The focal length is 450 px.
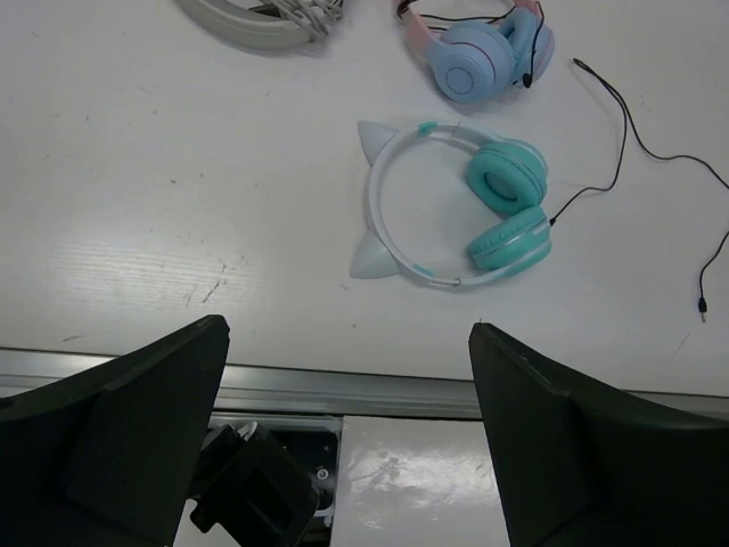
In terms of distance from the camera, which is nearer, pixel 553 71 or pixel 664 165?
pixel 553 71

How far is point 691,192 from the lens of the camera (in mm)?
634

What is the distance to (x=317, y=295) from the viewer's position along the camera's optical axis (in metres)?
0.444

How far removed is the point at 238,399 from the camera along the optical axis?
414mm

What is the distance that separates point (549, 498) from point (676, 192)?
69.2cm

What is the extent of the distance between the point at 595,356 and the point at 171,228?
49.7 cm

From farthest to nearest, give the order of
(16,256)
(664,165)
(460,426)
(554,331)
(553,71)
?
(664,165)
(553,71)
(554,331)
(460,426)
(16,256)

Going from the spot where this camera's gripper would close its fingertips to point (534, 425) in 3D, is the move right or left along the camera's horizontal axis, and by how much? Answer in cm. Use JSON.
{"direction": "right", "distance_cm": 4.1}

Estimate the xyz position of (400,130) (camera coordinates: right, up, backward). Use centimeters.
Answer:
(3.9, 16.2, -49.2)

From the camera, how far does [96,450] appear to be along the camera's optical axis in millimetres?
79

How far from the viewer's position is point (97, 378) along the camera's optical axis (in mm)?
91

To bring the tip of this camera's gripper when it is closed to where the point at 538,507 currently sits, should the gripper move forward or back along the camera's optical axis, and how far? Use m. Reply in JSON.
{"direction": "back", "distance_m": 0.059}

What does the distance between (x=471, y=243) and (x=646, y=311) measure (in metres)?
0.269

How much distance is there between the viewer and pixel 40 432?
0.217 ft

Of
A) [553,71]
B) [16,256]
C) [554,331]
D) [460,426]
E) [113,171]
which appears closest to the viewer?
[16,256]

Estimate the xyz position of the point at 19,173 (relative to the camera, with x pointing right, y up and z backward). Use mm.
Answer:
(-292, 88, -375)

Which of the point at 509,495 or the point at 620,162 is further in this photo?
the point at 620,162

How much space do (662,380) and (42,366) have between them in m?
0.685

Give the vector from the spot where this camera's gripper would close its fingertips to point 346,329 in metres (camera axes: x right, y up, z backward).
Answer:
(-0.012, -0.036, -0.300)

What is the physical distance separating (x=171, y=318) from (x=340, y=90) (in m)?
0.291

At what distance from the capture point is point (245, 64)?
45.0 cm

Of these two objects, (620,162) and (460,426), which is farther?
(620,162)

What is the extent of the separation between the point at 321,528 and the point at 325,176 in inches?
13.45

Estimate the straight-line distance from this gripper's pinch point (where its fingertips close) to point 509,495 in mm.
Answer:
69

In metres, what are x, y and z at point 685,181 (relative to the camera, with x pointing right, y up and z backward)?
(0.458, 0.137, -0.632)

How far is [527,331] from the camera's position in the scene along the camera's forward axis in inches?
20.32

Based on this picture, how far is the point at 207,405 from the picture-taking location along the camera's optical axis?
0.134 meters
